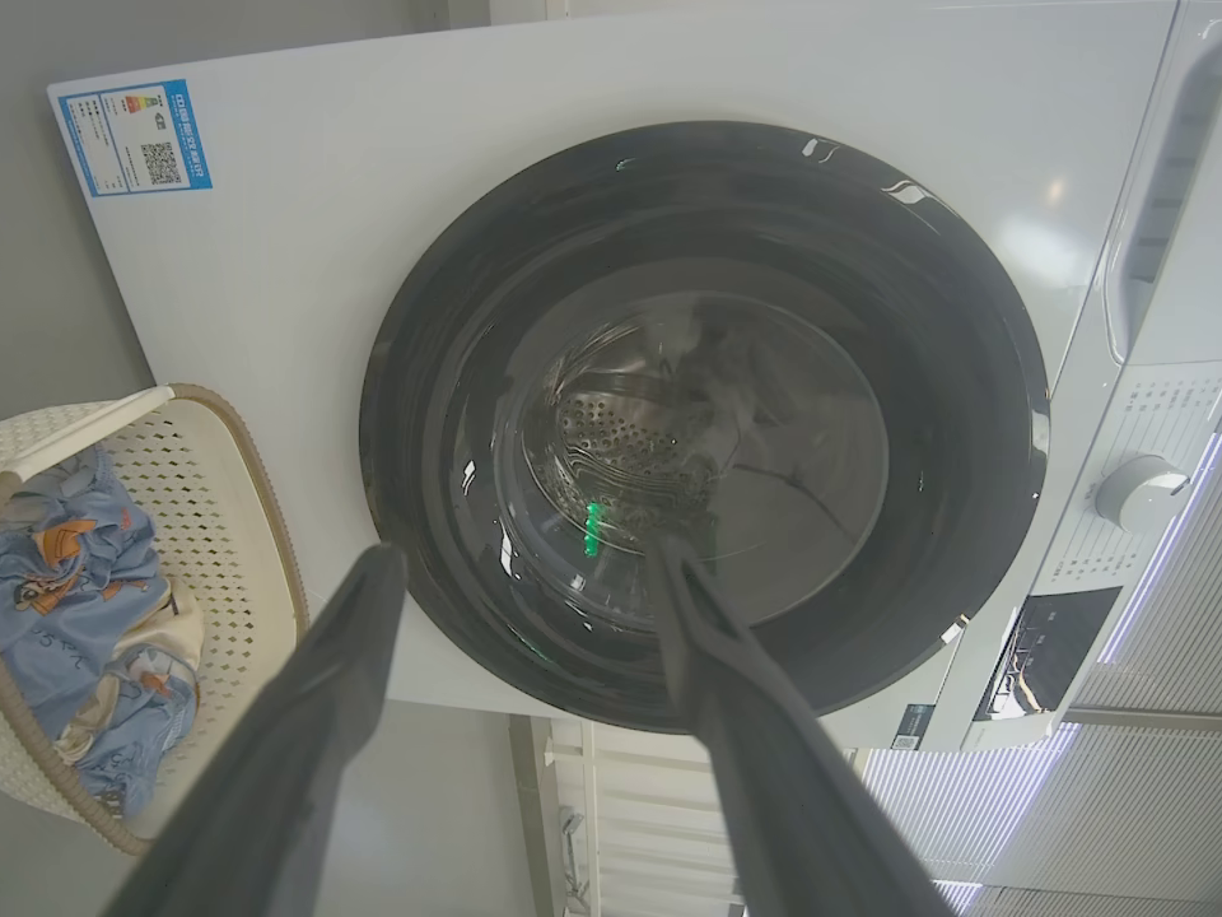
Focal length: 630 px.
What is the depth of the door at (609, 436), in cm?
42.6
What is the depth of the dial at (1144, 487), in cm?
42.5
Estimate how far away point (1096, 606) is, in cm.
49.7
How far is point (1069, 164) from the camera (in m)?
0.341
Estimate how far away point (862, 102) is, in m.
0.342
